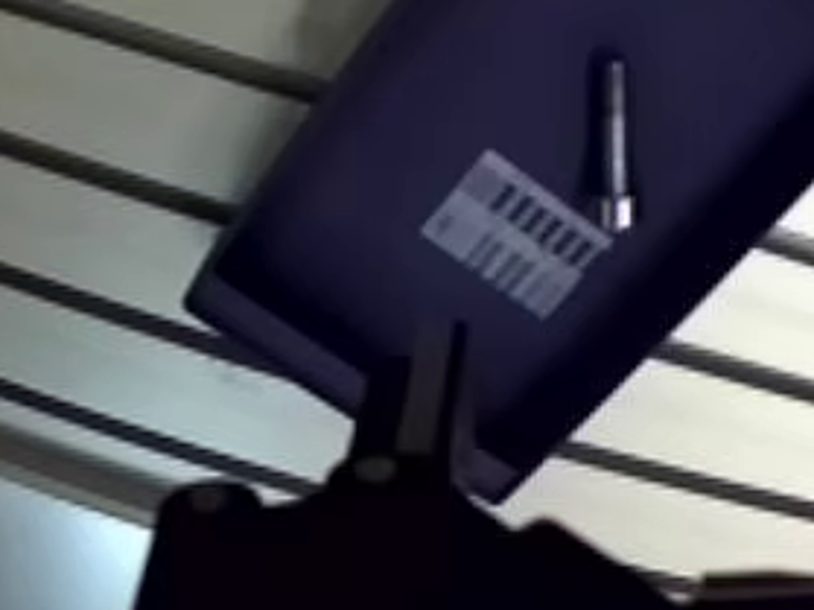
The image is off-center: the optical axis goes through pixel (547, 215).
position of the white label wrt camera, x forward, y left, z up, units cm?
(35.1, 1.4, -0.3)
